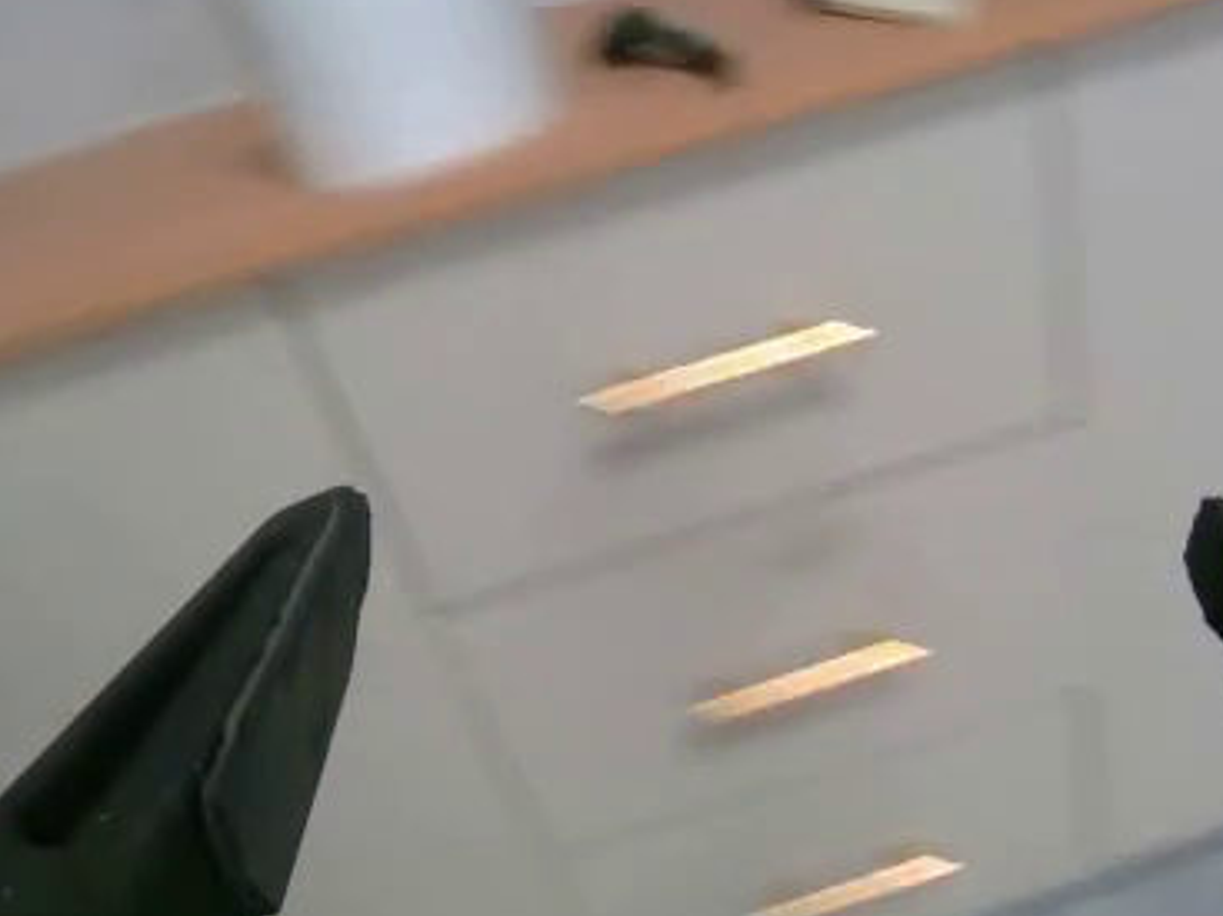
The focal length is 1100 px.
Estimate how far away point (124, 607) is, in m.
0.59
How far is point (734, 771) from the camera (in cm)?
76.1
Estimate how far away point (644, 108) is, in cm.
50.2
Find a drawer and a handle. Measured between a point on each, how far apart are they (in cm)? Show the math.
Drawer: at (858, 221), depth ≈ 54.3 cm
Handle: at (658, 388), depth ≈ 57.3 cm
Offset in the image plane ≈ 12.8 cm
Depth offset = 57.3 - 54.3 = 3.0 cm
Total distance = √(offset in the image plane² + depth offset²) = √(12.8² + 3.0²) = 13.1 cm
